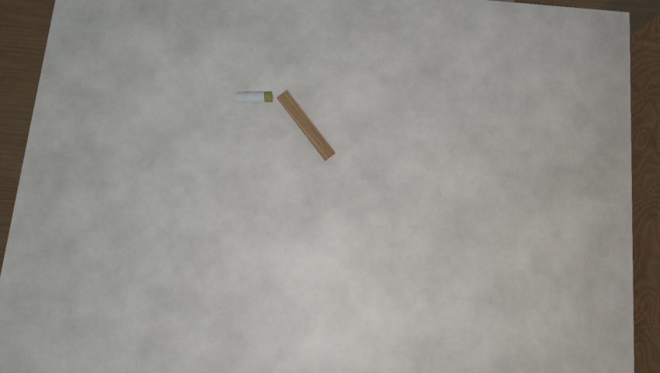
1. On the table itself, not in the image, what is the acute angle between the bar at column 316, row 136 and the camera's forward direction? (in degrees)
39
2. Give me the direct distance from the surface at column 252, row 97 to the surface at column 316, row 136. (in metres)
0.10
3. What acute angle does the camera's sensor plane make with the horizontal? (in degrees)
9
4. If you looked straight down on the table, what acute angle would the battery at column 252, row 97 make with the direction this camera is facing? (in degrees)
86
